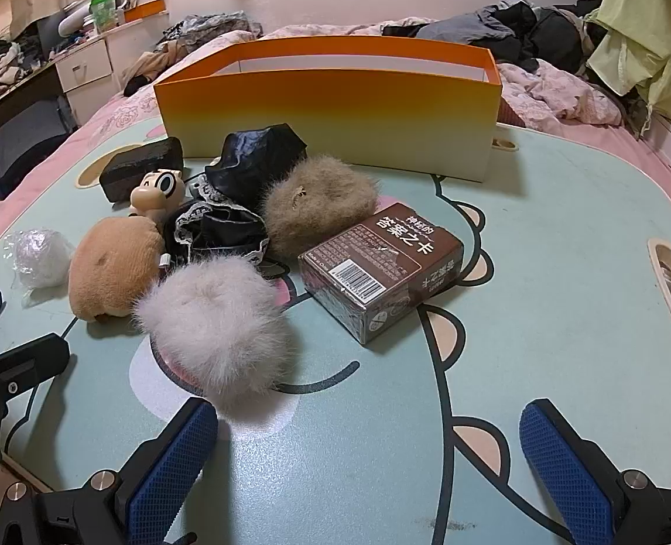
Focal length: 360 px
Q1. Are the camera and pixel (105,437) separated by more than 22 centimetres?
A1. no

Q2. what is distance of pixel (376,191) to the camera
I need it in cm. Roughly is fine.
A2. 16 centimetres

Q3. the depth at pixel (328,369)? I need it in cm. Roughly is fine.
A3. 12 centimetres

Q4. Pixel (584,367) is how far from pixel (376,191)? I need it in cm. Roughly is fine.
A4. 12 centimetres

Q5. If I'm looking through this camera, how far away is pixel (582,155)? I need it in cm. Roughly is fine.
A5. 24 centimetres

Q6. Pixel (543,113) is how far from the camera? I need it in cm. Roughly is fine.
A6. 50 centimetres

